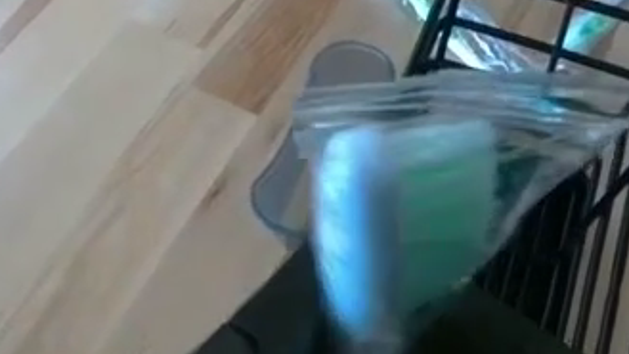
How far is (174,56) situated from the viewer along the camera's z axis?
0.30 meters

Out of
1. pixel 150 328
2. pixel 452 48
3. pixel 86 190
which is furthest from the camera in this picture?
pixel 452 48

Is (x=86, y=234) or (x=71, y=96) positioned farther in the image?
(x=71, y=96)

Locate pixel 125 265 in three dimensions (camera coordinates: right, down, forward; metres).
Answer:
(-0.077, 0.036, 0.250)

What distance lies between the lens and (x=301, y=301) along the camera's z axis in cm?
8.1

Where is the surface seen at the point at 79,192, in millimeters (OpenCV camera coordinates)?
(-102, 7, 266)

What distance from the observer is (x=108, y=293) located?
244 mm

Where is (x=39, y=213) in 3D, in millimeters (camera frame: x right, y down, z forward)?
(-118, 15, 261)

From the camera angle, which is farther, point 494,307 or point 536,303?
point 536,303

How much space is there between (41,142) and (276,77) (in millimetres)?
112

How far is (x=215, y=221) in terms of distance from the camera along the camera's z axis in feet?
0.85

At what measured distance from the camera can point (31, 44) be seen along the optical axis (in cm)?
30.5

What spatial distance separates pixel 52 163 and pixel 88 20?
85 millimetres

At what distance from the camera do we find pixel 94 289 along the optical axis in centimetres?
24.5

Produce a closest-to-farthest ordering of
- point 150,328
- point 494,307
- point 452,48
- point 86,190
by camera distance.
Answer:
point 494,307
point 150,328
point 86,190
point 452,48

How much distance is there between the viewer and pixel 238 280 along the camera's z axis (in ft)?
0.81

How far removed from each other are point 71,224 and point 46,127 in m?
0.05

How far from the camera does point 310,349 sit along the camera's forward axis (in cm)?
7.0

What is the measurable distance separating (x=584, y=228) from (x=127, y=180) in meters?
0.19

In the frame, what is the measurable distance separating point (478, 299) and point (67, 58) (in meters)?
0.27

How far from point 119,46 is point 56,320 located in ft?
0.45

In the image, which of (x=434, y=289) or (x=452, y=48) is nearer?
(x=434, y=289)

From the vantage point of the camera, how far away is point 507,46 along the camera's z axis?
30.3 centimetres
